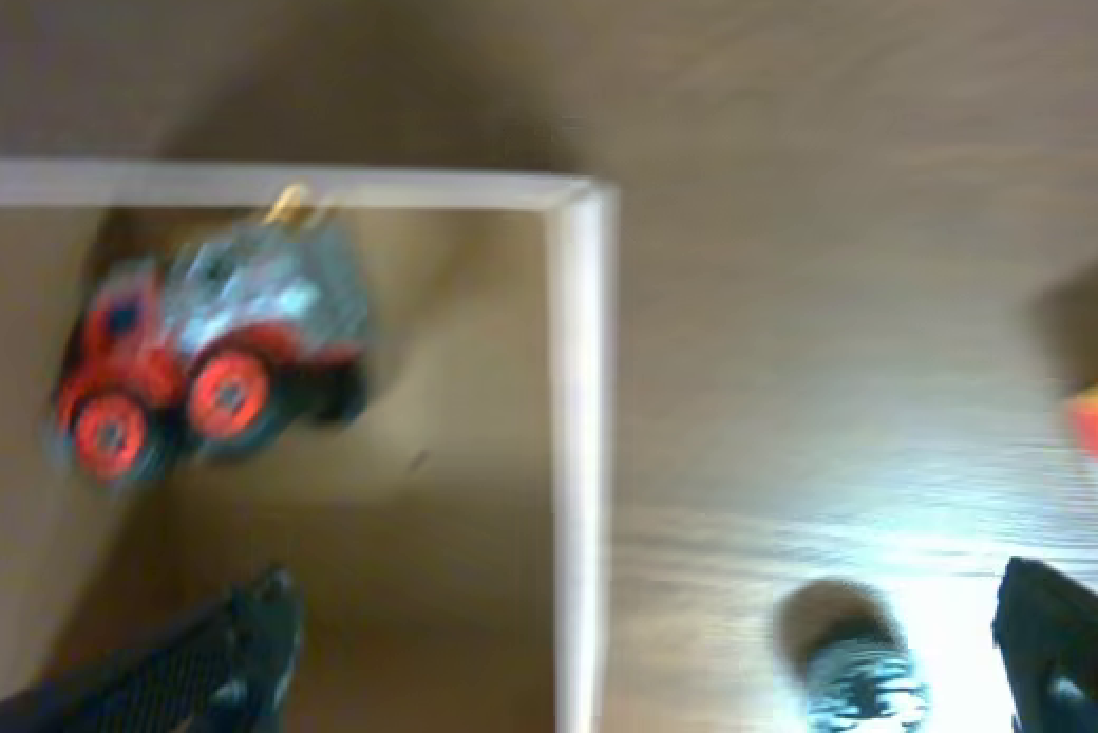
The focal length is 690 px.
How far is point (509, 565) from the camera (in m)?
0.29
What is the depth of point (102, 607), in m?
0.25
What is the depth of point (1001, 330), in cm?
26.2
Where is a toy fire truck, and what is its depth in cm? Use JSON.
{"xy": [218, 345], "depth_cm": 21.1}
